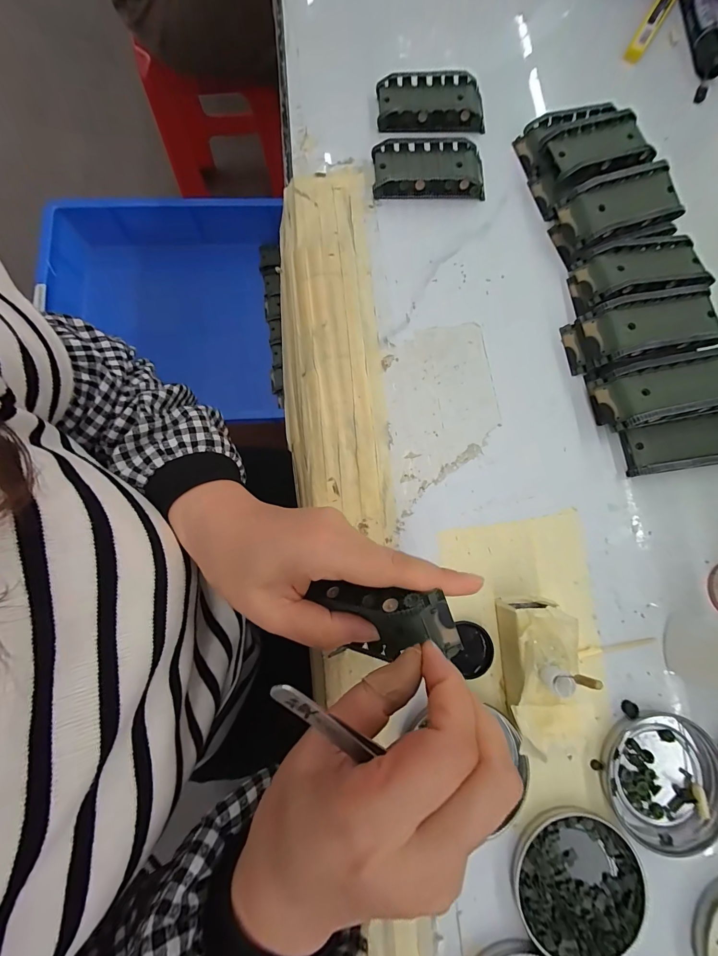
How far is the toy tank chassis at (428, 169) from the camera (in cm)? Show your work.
Endpoints: (374, 169), (482, 169)
True size ≈ 9.5 cm
Size in pixels = 482 - 374 = 108 px
Focal length ≈ 360 px
Distance = focal length * true size / size in pixels = 360 * 9.5 / 108 = 31.7 cm
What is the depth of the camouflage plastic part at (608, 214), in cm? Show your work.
Endpoints: (550, 238), (673, 183)
True size ≈ 11.2 cm
Size in pixels = sqrt((673 - 550)^2 + (238 - 183)^2) = 135 px
Distance = focal length * true size / size in pixels = 360 * 11.2 / 135 = 29.9 cm
